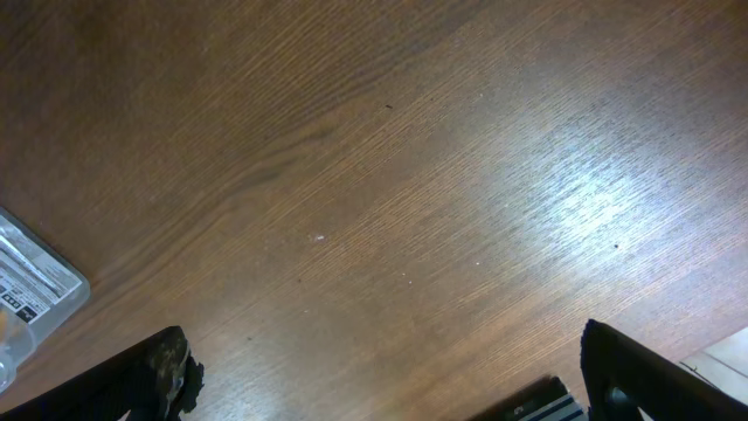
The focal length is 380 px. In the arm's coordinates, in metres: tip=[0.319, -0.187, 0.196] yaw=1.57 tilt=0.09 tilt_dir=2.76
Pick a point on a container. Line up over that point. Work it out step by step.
Container: pixel (44, 290)
Where the gripper would land: (362, 164)
Gap right in the image ≈ -0.236 m
Gap up in the image ≈ -0.085 m
Image right, in the arm's axes = (cos(yaw), sin(yaw)) = (cos(1.57), sin(1.57)) = (0.001, 1.000)
Image up, in the arm's axes = (-sin(yaw), cos(yaw)) = (-1.000, 0.001)
Move = gap right · image right + gap up · image up = -0.236 · (0.001, 1.000) + (-0.085) · (-1.000, 0.001) = (0.085, -0.236) m
Target = tip + move = (0.319, -0.187) + (0.085, -0.236) = (0.404, -0.423) m
Distance to move = √(0.085² + (-0.236)²) = 0.251 m
Lined up already (within 0.02 m)? 0.251 ≥ 0.02, so no
